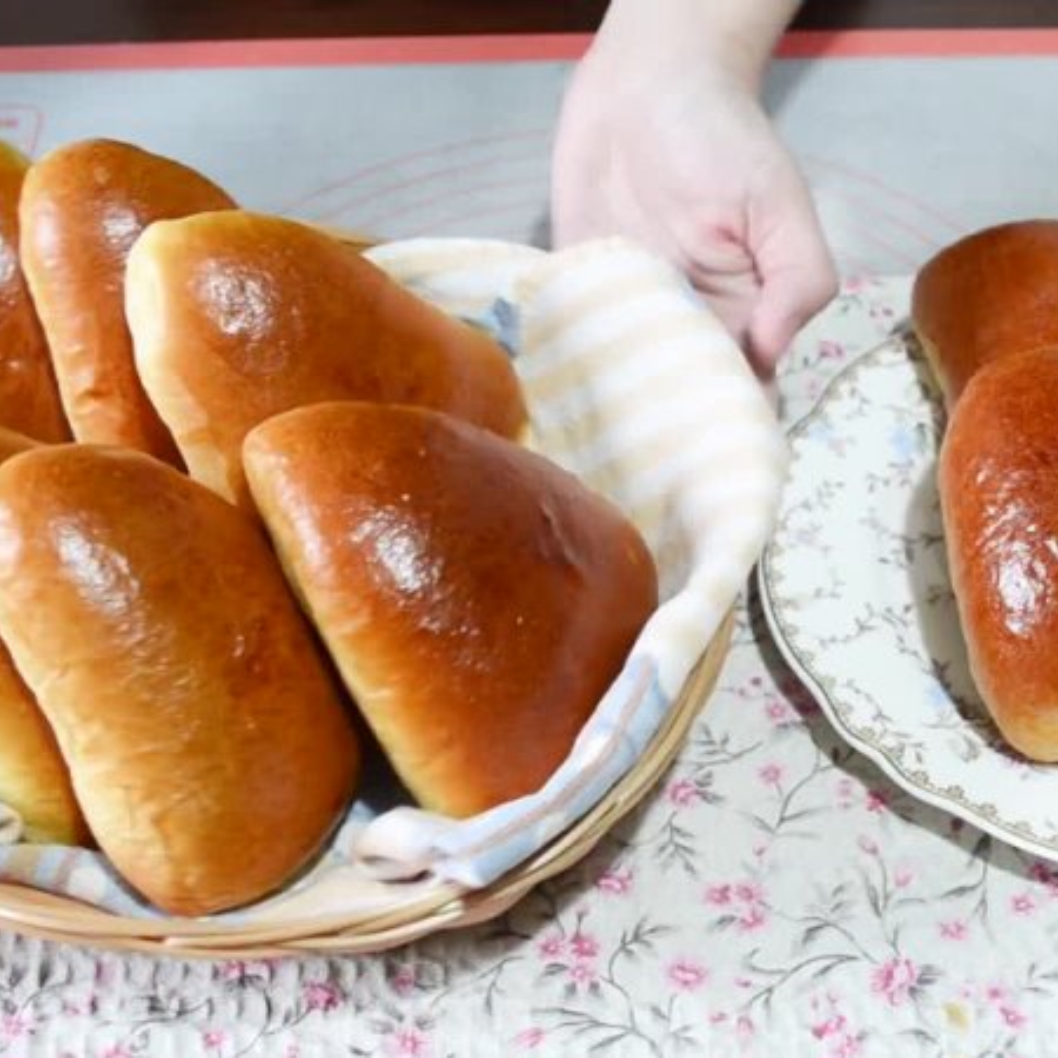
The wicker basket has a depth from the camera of 52 centimetres.
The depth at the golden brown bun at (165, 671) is 51 centimetres.
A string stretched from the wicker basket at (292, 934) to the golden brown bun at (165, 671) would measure 7 centimetres.
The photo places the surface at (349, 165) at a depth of 81 centimetres.
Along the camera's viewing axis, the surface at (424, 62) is 85 centimetres out.
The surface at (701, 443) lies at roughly 59 centimetres from the camera.
